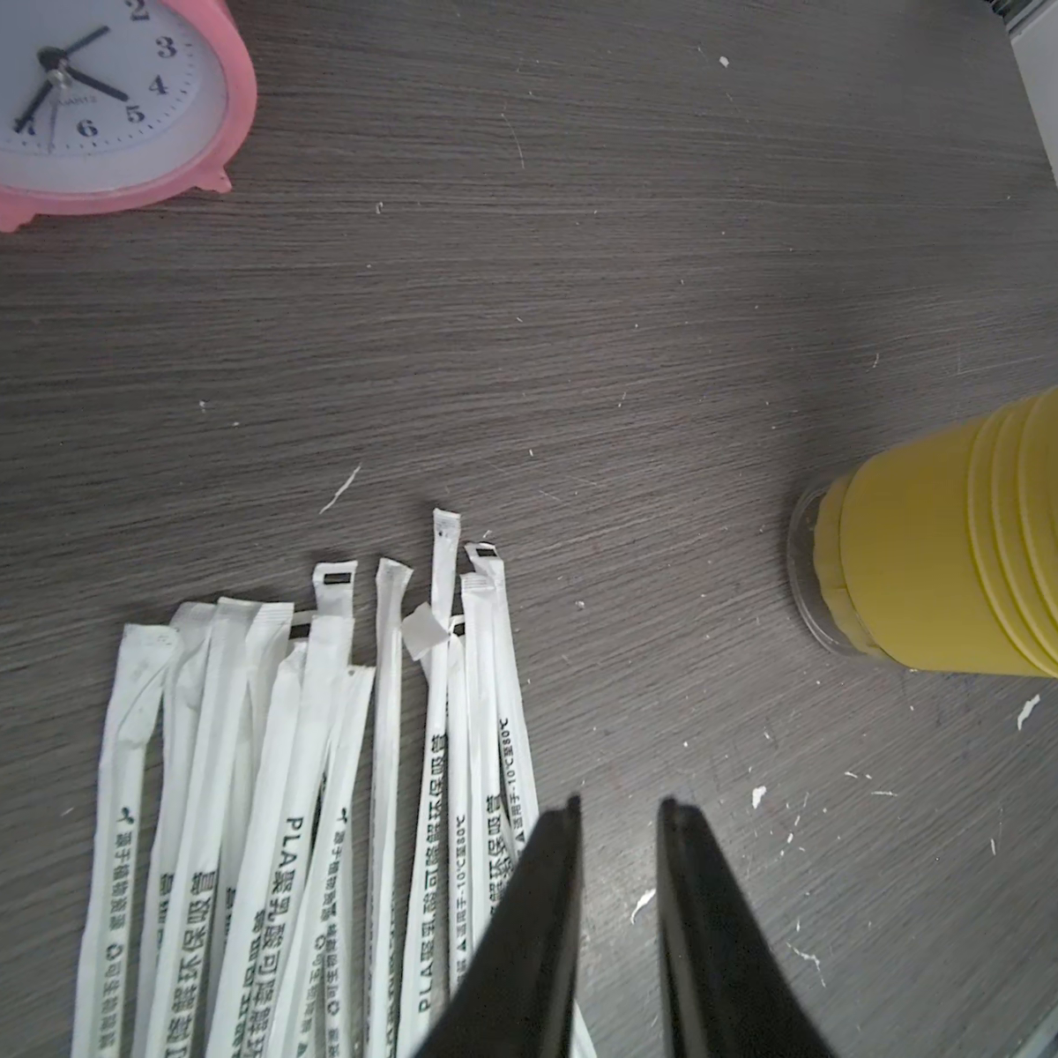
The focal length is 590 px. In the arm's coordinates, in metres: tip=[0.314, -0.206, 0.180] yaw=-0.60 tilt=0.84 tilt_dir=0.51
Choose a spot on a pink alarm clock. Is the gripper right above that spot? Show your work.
Pink alarm clock: at (22, 91)
Spot straight below the gripper: (438, 747)
Gap right in the image ≈ -0.141 m
Gap up in the image ≈ 0.180 m
Image right, in the arm's axes = (cos(yaw), sin(yaw)) = (cos(-0.60), sin(-0.60)) = (0.825, -0.565)
Image up, in the arm's axes = (-sin(yaw), cos(yaw)) = (0.565, 0.825)
Move = gap right * image right + gap up * image up = -0.141 * (0.825, -0.565) + 0.180 * (0.565, 0.825) = (-0.015, 0.228) m
Target = tip + move = (0.314, -0.206) + (-0.015, 0.228) = (0.299, 0.022) m
Distance to move = sqrt((-0.015)^2 + 0.228^2) = 0.228 m
Lined up (within 0.02 m)? 0.228 >= 0.02, so no
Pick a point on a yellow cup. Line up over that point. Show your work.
Yellow cup: at (1031, 549)
Spot straight below the gripper: (438, 747)
Gap right in the image ≈ 0.186 m
Gap up in the image ≈ 0.064 m
Image right, in the arm's axes = (cos(yaw), sin(yaw)) = (cos(-0.60), sin(-0.60)) = (0.825, -0.565)
Image up, in the arm's axes = (-sin(yaw), cos(yaw)) = (0.565, 0.825)
Move = gap right * image right + gap up * image up = 0.186 * (0.825, -0.565) + 0.064 * (0.565, 0.825) = (0.190, -0.052) m
Target = tip + move = (0.314, -0.206) + (0.190, -0.052) = (0.504, -0.258) m
Distance to move = sqrt(0.190^2 + (-0.052)^2) = 0.197 m
Lined up before moving (within 0.02 m)? 0.197 >= 0.02, so no
